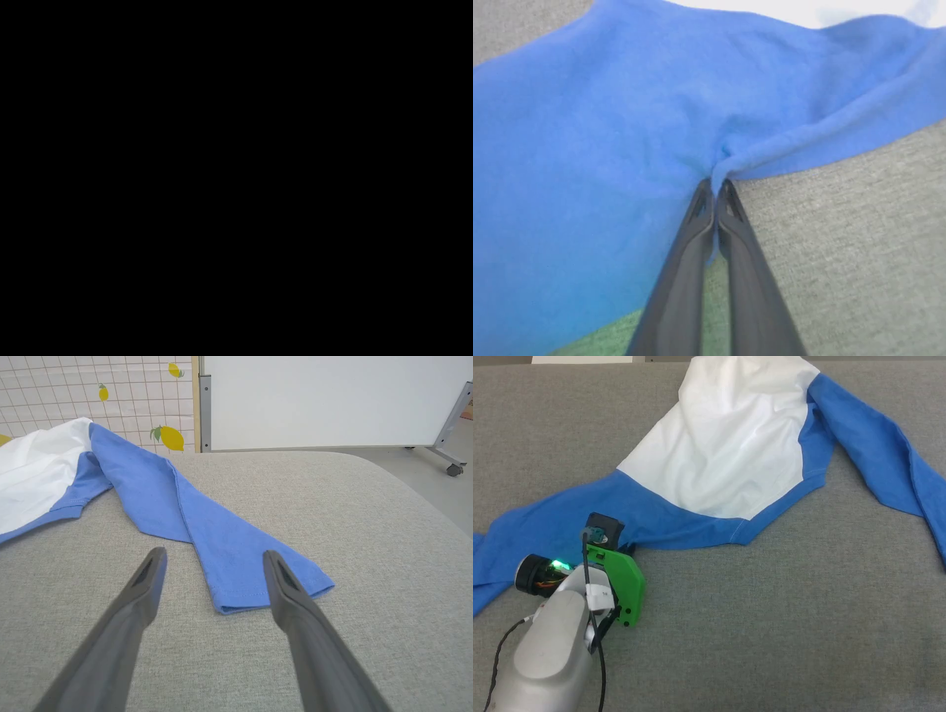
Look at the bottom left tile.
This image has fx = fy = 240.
Query: need distance the lemon-patterned wall at <38, 390> to the garment cuff at <254, 579>
Measure in mm. No need to be exact. Format: JSON
Result: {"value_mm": 931}
Query: checking depth order, the lemon-patterned wall at <38, 390> or the garment cuff at <254, 579> nearer the camera? Format: JSON
Result: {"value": "garment cuff"}
Query: Tell me whether pixel <383, 390> is closer to the camera than pixel <17, 471>. Format: JSON
Result: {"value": false}
Query: I need the actual distance from pixel <17, 471> to pixel <326, 506>, not the on-screen one. Measure in mm. No need to be exact. Format: JSON
Result: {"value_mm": 393}
Query: How far back from the lens is pixel <220, 647>? Measure in mm. No need to be exact. Format: JSON
Result: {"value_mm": 167}
